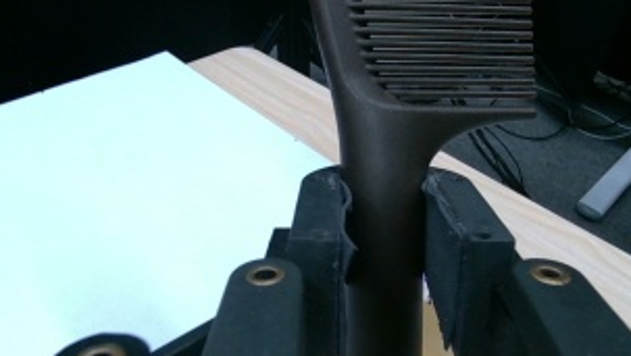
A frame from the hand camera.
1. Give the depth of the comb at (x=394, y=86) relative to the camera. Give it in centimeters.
9.2 centimeters.
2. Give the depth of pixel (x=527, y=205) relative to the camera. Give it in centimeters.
33.2 centimeters.
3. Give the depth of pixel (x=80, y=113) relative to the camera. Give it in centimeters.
38.8 centimeters.
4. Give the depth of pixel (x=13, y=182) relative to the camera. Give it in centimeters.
32.4 centimeters.
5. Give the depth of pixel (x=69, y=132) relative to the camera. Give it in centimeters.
36.9 centimeters.
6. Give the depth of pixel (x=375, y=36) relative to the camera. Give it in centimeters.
9.0 centimeters.
